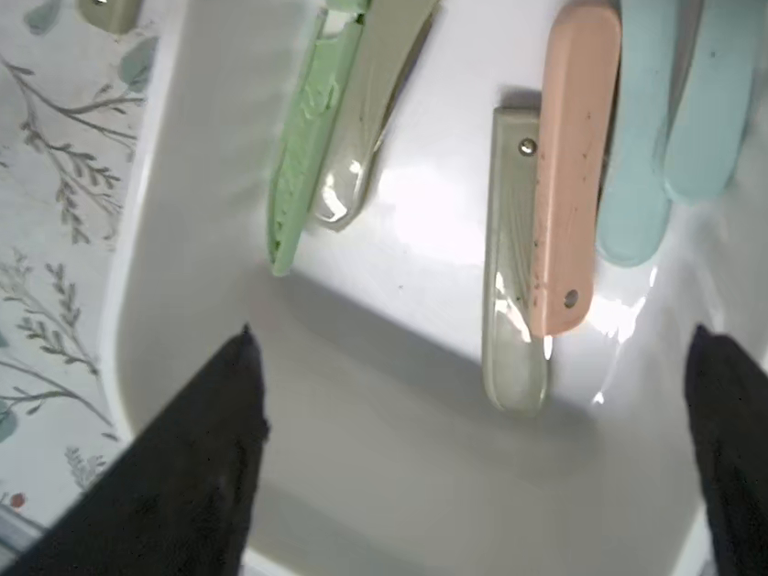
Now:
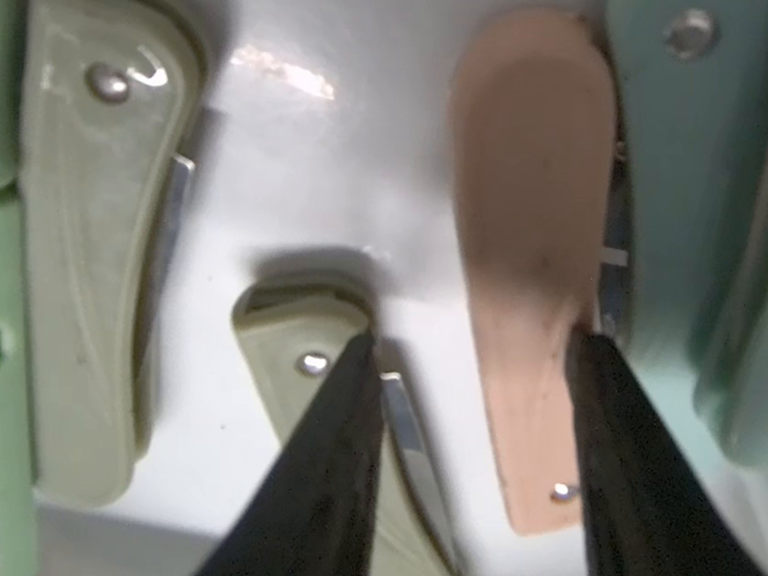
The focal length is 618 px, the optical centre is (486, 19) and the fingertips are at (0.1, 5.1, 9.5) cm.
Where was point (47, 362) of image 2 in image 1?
[346, 114]
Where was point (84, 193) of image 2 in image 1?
[390, 24]
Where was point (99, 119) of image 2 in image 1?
out of view
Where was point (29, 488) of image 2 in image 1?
[308, 202]
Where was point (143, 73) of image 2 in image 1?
out of view
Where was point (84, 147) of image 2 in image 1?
[397, 1]
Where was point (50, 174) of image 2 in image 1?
[378, 13]
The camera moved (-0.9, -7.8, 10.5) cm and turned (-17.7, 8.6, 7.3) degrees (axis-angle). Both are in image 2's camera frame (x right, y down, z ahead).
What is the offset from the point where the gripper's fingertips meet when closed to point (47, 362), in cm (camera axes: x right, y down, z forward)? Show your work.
Match in image 1: (346, 114)
Lens distortion: small
Corrected for the turn = (346, 114) rotated by (17.7, -8.6, -7.3) degrees = (246, -54)
Shift in y = -54 - 362 = -416 px
Pixels from centre = -54 - 19 = -73 px
Depth = (focal length * move down - pixels from centre * move ahead) / shift = (618 * (-7.8) - (-73) * 10.5) / (-416) = (-4820.4 - (-766.5)) / (-416) = -4053.9 / (-416) = 9.7 cm
Right of the camera ~ -6.9 cm
Down from the camera ~ 5.1 cm
Offset = (right, down, depth) - fingertips = (-6.9, 5.1, 9.7) - (0.1, 5.1, 9.5) = (-7.0, 0.0, 0.2) cm
Between the fingers? no
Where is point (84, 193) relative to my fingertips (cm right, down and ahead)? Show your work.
Match in image 1: (390, 24)
Lens distortion: small
Corrected for the turn = (390, 24) rotated by (17.7, -8.6, -7.3) degrees = (274, -156)
Shift in y = -156 - 193 = -349 px
Pixels from centre = -156 - 19 = -175 px
Depth = (focal length * move down - pixels from centre * move ahead) / shift = (618 * (-7.8) - (-175) * 10.5) / (-349) = (-4820.4 - (-1837.5)) / (-349) = -2982.9 / (-349) = 8.5 cm
Right of the camera = (x - centre x) * depth / focal length = (84 - 486) * 8.5 / 618 = -5.5 cm
Down from the camera = (y - centre y) * depth / focal length = (193 - 19) * 8.5 / 618 = 2.4 cm
Offset = (right, down, depth) - fingertips = (-5.5, 2.4, 8.5) - (0.1, 5.1, 9.5) = (-5.6, -2.7, -1.0) cm
Between the fingers? no
